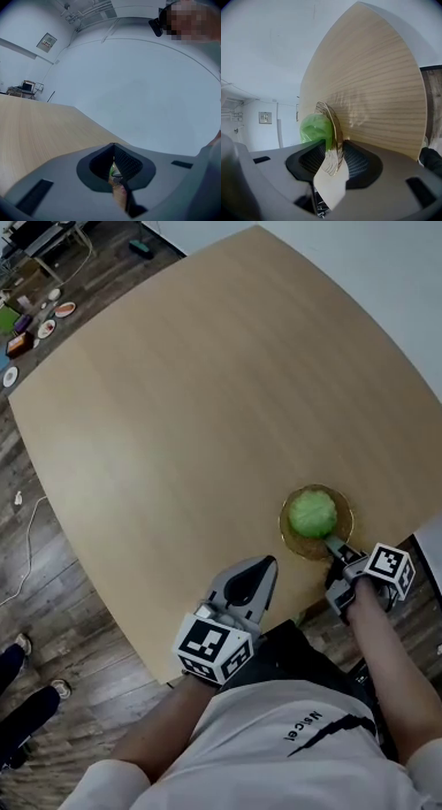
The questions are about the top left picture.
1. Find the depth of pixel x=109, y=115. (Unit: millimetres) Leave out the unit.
733
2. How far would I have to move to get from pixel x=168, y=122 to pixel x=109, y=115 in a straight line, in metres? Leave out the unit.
0.63
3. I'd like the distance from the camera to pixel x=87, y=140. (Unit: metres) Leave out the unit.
0.39
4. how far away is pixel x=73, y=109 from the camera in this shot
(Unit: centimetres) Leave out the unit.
81
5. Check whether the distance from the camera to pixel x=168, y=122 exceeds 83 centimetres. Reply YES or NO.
NO.
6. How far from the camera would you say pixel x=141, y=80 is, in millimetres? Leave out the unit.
637
